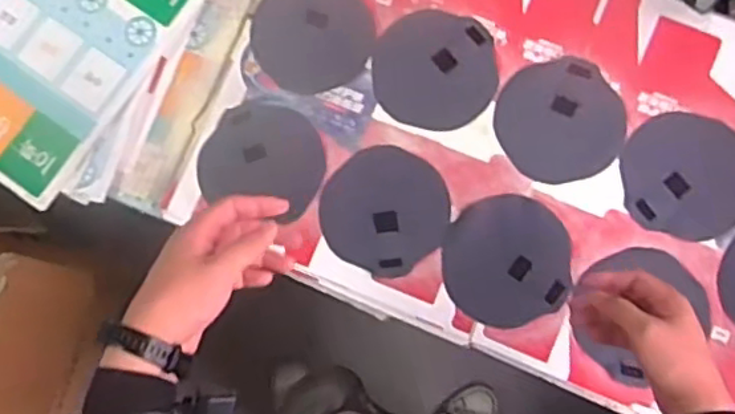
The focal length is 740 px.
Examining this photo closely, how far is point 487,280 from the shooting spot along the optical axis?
2.827 ft

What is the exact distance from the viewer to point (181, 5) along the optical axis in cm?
93.8

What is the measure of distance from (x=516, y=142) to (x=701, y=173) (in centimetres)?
21.6

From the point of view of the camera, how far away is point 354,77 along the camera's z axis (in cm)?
90.9

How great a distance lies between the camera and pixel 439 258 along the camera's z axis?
0.87 metres

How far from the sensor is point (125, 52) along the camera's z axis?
0.93 meters

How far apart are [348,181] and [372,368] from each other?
882mm

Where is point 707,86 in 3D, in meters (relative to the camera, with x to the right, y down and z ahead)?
(0.408, -0.144, 0.891)

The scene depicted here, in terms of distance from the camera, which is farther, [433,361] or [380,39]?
[433,361]

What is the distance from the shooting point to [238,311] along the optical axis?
1624 mm

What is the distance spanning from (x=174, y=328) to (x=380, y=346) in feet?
3.82

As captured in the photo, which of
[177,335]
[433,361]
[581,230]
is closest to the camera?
[177,335]

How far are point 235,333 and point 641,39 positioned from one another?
3.527ft

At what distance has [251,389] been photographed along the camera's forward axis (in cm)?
159.9

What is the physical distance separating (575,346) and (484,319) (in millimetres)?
106

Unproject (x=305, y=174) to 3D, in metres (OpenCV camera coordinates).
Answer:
(-0.074, -0.039, 0.892)

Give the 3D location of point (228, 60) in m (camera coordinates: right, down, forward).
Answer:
(-0.174, -0.184, 0.930)

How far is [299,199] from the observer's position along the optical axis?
893 millimetres

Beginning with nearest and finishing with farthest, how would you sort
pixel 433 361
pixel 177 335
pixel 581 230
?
pixel 177 335 < pixel 581 230 < pixel 433 361

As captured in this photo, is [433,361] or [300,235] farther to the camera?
[433,361]

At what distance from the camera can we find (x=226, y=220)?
59.2 centimetres

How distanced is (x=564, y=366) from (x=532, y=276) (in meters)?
0.11
